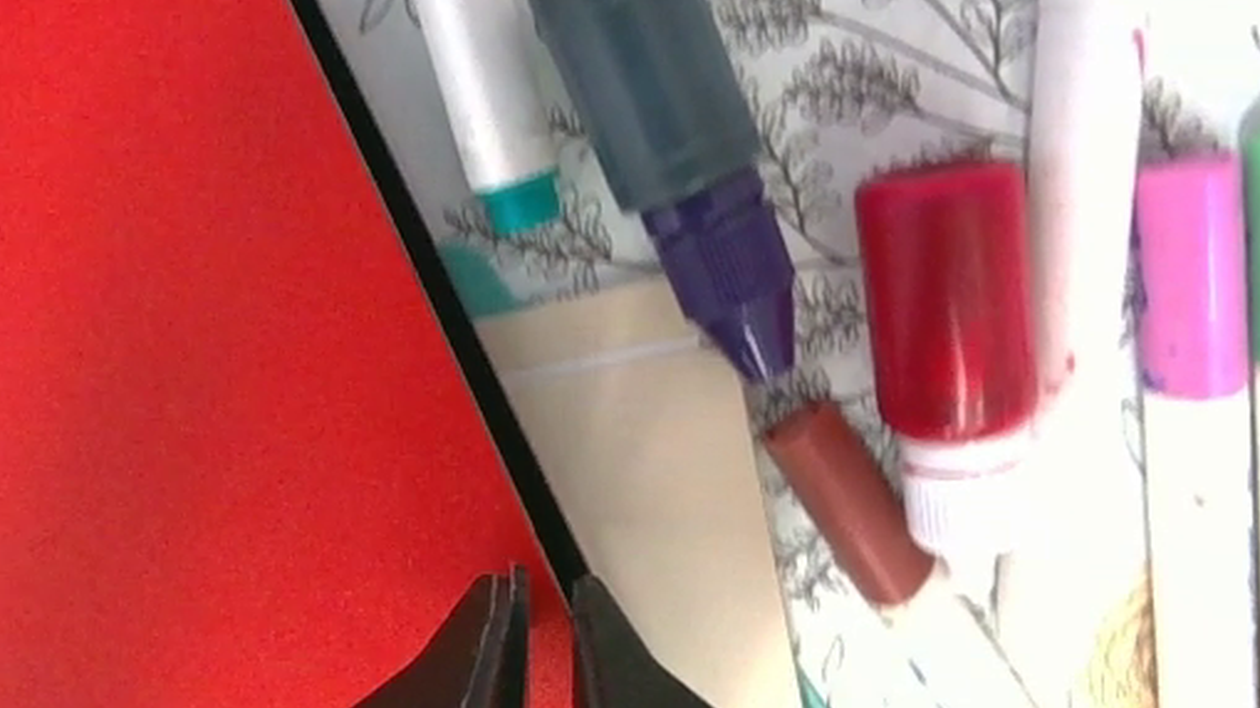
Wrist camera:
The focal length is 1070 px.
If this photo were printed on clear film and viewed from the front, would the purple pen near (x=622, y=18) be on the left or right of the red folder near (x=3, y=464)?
right
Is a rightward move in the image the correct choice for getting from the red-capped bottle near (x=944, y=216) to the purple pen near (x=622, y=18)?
no
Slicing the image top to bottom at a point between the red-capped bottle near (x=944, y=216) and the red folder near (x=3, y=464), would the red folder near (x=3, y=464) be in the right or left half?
left
